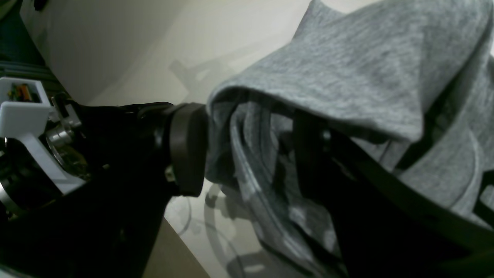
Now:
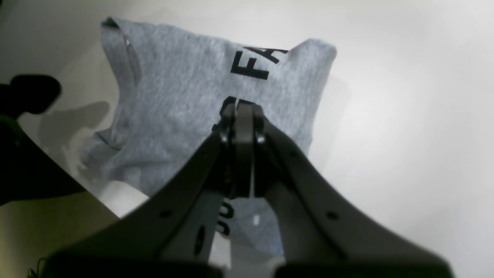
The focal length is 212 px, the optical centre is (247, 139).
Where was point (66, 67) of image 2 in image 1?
[135, 73]
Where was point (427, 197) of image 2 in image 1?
out of view
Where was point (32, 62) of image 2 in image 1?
[105, 66]
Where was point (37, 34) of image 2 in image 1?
[108, 37]
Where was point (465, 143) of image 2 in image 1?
out of view
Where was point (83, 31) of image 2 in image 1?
[150, 32]
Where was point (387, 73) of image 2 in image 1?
out of view
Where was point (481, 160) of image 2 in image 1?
out of view
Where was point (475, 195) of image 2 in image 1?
out of view
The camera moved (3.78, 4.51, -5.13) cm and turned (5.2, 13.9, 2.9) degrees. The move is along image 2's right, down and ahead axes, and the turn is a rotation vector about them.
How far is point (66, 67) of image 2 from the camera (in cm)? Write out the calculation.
Same point in image 1: (135, 73)
Lens distortion: small
Without the rotation = (135, 73) rotated by (-5.2, -13.9, -2.9) degrees = (59, 92)
Parallax in y = 92 - 67 = 25 px
Pixels from centre = 92 - 139 = -47 px
Depth = (focal length · move down - pixels from centre · move ahead) / parallax = (212 · 4.51 - (-47) · (-5.13)) / 25 = (956.12 - 241.11) / 25 = 715.01 / 25 = 28.6 cm
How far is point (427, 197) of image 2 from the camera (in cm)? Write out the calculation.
Same point in image 1: out of view, so can't triangulate
Estimated depth ≈ 17.1 cm
